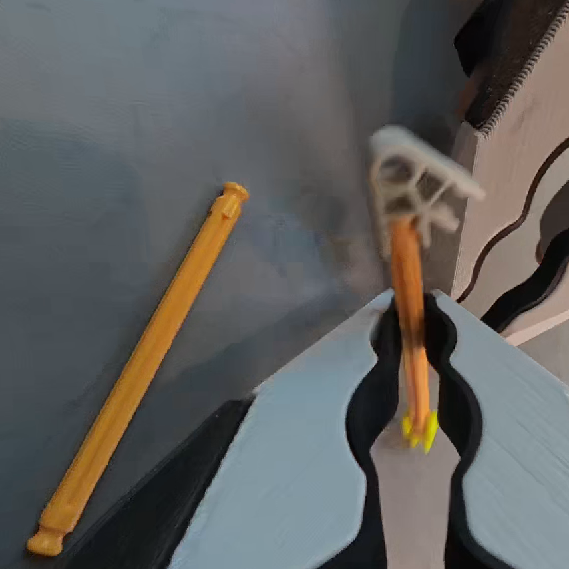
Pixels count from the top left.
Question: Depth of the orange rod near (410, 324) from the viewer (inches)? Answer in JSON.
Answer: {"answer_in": 4.9}

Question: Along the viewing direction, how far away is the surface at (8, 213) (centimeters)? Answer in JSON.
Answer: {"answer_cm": 11.7}

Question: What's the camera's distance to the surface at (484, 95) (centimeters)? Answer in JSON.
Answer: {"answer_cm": 12.7}

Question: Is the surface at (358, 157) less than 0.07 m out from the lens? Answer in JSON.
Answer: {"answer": false}

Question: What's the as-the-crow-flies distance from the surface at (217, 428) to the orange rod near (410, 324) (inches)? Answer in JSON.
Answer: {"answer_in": 2.1}

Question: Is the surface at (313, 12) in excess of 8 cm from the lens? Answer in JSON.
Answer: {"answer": true}

